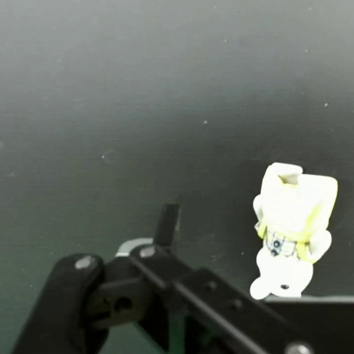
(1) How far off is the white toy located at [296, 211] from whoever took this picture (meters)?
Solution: That's 0.180 meters.
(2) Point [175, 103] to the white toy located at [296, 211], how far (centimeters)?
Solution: Somewhere around 8.8 centimeters.
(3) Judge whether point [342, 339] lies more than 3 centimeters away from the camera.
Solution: yes
